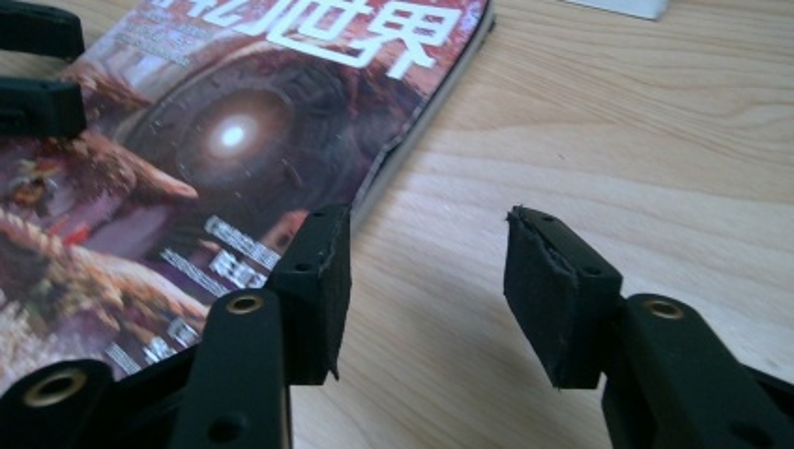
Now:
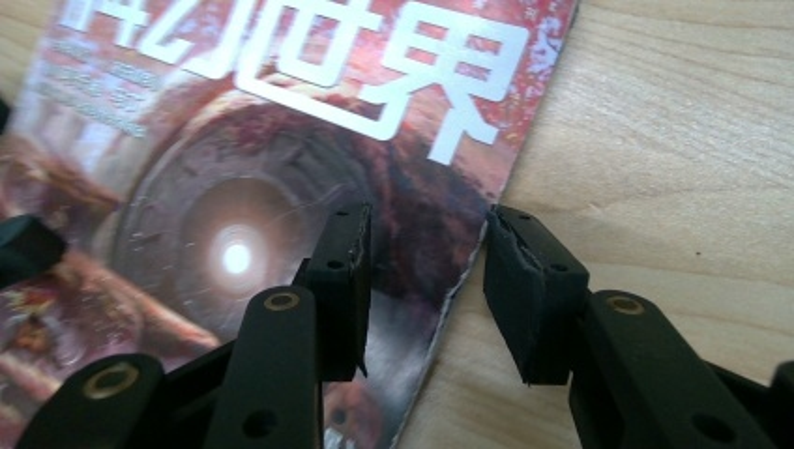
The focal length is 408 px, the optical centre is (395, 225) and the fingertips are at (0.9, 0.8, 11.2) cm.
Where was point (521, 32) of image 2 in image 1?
[456, 11]
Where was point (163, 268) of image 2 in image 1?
[170, 144]
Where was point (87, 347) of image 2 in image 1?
[77, 199]
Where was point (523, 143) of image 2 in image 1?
[450, 66]
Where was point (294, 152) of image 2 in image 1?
[296, 74]
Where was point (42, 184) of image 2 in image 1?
[92, 91]
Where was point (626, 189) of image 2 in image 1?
[516, 118]
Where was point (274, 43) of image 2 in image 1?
[299, 19]
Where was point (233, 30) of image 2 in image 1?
[273, 12]
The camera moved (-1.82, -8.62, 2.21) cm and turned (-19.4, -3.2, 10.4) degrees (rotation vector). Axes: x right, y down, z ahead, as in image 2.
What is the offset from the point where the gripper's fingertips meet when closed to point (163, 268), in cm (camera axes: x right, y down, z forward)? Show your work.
Match in image 1: (170, 144)
Lens distortion: small
Corrected for the turn = (170, 144) rotated by (19.4, 3.2, -10.4) degrees = (150, 37)
Disparity in y = 37 - 268 = -231 px
Pixels from centre = 37 - 225 = -188 px
Depth = (focal length × move down - pixels from centre × move ahead) / disparity = (408 × (-8.62) - (-188) × 2.21) / (-231) = (-3516.96 - (-415.48)) / (-231) = -3101.48 / (-231) = 13.4 cm
Right of the camera = (x - centre x) × depth / focal length = (163 - 395) × 13.4 / 408 = -7.6 cm
Down from the camera = (y - centre y) × depth / focal length = (268 - 225) × 13.4 / 408 = 1.4 cm
From the fingertips = (right, down, depth) - fingertips = (-7.6, 1.4, 13.4) - (0.9, 0.8, 11.2) = (-8.5, 0.6, 2.2) cm
Between the fingers? no
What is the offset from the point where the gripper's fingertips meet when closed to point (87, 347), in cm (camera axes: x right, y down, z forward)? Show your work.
Match in image 1: (77, 199)
Lens distortion: small
Corrected for the turn = (77, 199) rotated by (19.4, 3.2, -10.4) degrees = (84, 116)
Disparity in y = 116 - 347 = -231 px
Pixels from centre = 116 - 225 = -109 px
Depth = (focal length × move down - pixels from centre × move ahead) / disparity = (408 × (-8.62) - (-109) × 2.21) / (-231) = (-3516.96 - (-240.89)) / (-231) = -3276.07 / (-231) = 14.2 cm
Right of the camera ≈ -10.9 cm
Down from the camera ≈ 4.3 cm
From the fingertips = (right, down, depth) - fingertips = (-10.9, 4.3, 14.2) - (0.9, 0.8, 11.2) = (-11.8, 3.5, 3.0) cm
Between the fingers? no
